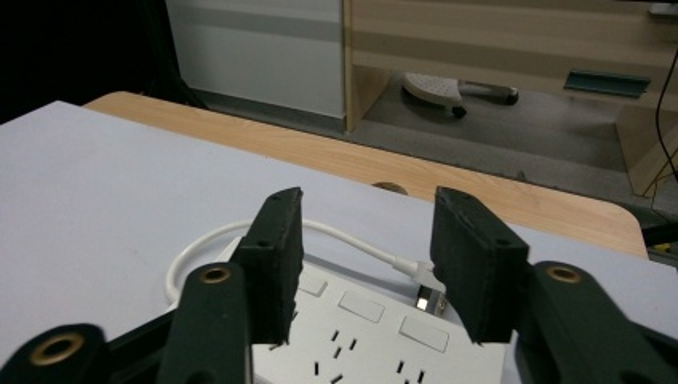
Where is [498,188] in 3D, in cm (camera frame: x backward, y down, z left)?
(-40.5, -0.4, -18.6)

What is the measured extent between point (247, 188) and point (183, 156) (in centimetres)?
11.2

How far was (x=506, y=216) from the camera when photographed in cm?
36.8

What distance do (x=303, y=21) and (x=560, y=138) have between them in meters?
1.293

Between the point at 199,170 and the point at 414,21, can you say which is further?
the point at 414,21

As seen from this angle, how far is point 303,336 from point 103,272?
19.4 cm

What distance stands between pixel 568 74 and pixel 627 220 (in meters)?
1.065

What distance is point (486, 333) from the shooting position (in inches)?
2.93

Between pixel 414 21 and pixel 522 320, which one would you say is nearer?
pixel 522 320

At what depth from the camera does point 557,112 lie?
1.825 metres

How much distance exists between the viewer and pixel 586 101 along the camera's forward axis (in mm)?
1913

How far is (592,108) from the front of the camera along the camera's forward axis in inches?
73.14

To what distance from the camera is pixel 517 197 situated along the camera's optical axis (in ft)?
1.283

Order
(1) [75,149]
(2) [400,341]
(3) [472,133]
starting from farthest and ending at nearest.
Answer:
(3) [472,133] > (1) [75,149] > (2) [400,341]

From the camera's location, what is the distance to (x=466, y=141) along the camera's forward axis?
162.7 centimetres

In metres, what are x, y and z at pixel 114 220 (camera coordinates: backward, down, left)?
(-0.345, 0.028, 0.224)

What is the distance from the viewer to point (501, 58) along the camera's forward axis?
125.5cm

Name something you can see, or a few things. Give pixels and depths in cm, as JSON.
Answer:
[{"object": "strip", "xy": [376, 335], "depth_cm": 22.2}]
